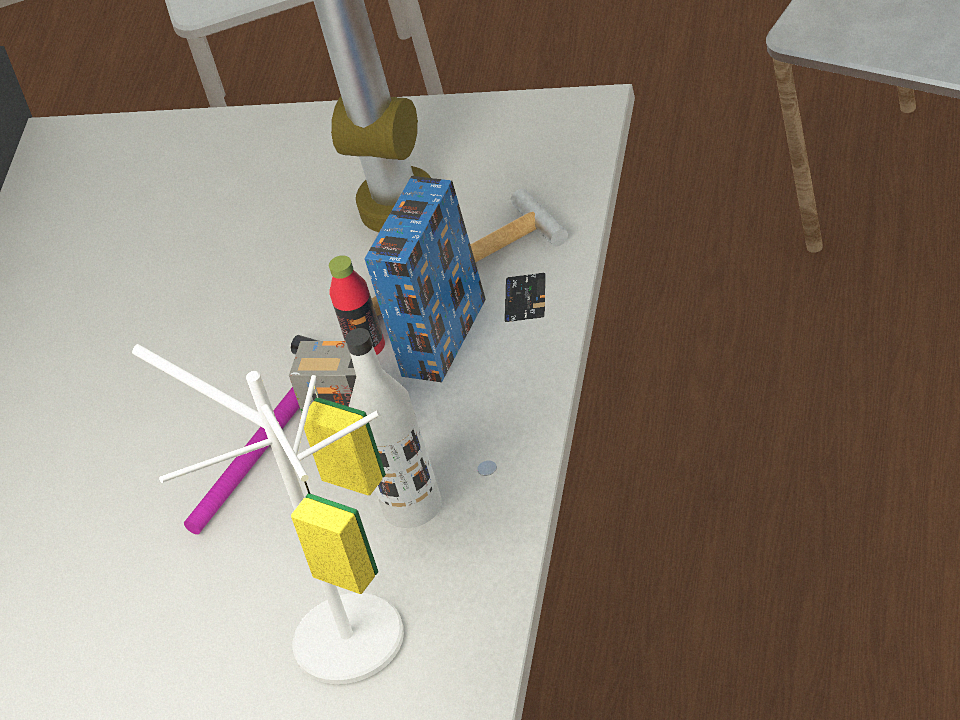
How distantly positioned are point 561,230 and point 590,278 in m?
0.088

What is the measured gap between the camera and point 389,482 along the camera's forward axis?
3828 millimetres

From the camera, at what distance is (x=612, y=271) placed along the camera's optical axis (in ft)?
17.780

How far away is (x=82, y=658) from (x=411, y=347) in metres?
0.587

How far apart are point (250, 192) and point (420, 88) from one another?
1.517m

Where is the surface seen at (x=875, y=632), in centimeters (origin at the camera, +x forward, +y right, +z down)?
(472.8, 60.2, 41.5)

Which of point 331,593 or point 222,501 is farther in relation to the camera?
point 222,501

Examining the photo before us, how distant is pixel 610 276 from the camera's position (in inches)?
213.04

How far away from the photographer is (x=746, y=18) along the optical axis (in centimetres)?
583.8

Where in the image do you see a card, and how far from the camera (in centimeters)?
[525, 297], 413.9 centimeters

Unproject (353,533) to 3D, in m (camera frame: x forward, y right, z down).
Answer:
(3.365, -0.137, 0.188)

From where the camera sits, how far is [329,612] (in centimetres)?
379.2

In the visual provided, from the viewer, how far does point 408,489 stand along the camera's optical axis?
3.837 m

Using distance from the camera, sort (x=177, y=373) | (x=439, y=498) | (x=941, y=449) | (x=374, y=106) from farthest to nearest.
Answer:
(x=941, y=449) → (x=374, y=106) → (x=439, y=498) → (x=177, y=373)

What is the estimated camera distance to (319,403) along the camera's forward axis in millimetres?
3640

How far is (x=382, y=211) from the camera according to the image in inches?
168.13

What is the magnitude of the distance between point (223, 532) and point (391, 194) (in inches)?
22.96

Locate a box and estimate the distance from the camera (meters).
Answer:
[425, 278], 3.969 meters
